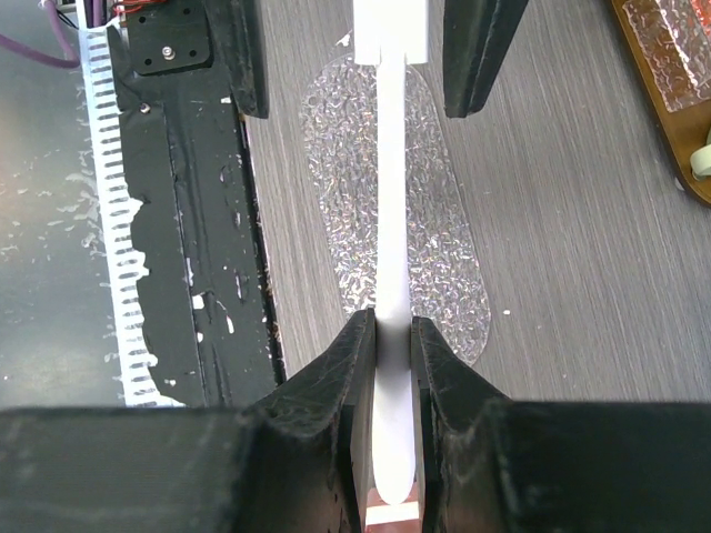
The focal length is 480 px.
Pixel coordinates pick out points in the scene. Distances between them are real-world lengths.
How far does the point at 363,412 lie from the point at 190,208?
0.366 m

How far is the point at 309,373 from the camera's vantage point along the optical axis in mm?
95

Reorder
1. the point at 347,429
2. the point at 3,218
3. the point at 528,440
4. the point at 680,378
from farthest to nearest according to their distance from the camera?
the point at 3,218
the point at 680,378
the point at 347,429
the point at 528,440

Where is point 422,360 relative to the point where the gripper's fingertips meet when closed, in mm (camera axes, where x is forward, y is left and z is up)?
(-48, -3, -2)

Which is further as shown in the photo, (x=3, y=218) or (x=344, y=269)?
(x=3, y=218)

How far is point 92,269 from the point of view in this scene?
432 millimetres

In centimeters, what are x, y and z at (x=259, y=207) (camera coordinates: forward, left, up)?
(42.3, 8.1, 5.1)

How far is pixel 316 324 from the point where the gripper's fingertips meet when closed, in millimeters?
264

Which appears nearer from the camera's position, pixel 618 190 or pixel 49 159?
pixel 618 190

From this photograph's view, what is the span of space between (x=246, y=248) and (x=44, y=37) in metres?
0.272

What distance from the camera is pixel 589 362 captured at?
14.89 inches

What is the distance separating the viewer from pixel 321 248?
413 mm

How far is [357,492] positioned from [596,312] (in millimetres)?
354

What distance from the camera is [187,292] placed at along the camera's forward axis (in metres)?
0.419

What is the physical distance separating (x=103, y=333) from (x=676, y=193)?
1.639 feet

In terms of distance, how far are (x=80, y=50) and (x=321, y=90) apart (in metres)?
0.223

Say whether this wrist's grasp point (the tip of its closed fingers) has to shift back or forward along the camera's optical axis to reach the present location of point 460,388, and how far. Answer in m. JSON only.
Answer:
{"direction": "back", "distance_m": 0.065}

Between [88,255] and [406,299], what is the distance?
1.266 ft

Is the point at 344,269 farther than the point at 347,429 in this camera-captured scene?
Yes

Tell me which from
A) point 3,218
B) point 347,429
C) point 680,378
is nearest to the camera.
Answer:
point 347,429

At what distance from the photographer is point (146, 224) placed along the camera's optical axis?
42.9 cm

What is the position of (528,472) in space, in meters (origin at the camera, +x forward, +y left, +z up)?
(0.030, -0.011, -0.014)

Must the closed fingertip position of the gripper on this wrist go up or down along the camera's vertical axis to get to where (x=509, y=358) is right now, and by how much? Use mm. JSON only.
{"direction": "down", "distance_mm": 58}

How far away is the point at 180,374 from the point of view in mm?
413

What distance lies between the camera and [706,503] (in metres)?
0.028

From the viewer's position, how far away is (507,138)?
0.404 m

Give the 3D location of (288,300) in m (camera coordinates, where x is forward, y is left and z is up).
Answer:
(0.412, 0.055, -0.029)
